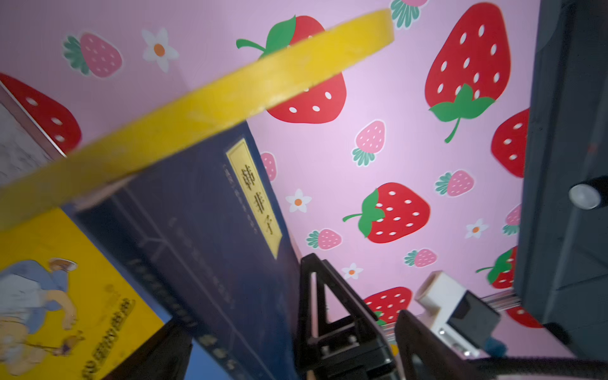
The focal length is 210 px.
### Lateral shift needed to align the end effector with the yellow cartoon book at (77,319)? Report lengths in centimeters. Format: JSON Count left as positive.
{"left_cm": 22.9}

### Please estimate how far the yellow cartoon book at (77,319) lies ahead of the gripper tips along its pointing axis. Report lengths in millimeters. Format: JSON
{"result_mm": 88}

